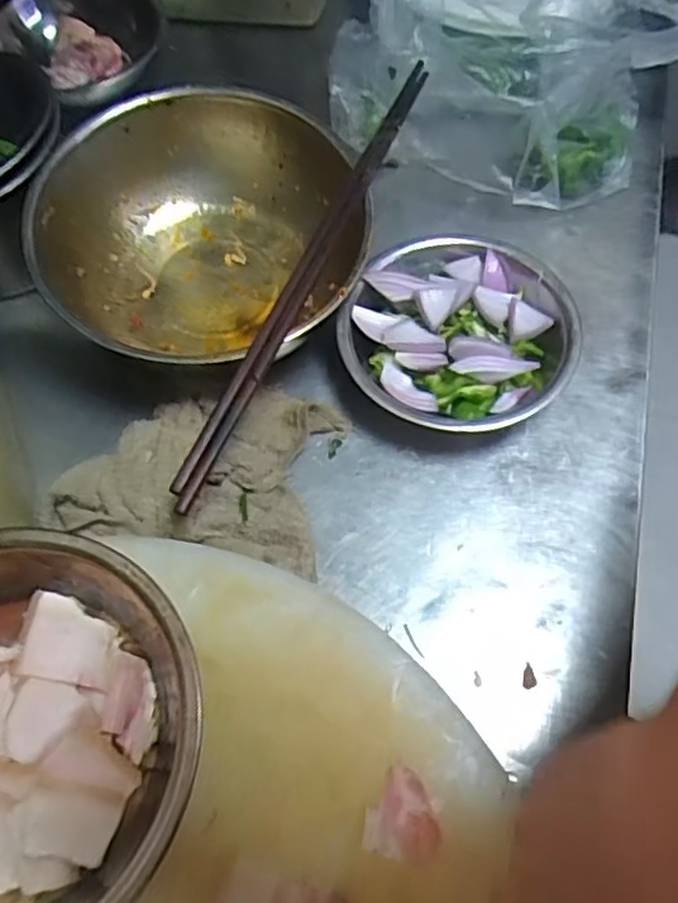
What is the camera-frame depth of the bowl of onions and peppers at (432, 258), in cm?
53.0
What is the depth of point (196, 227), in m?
0.498
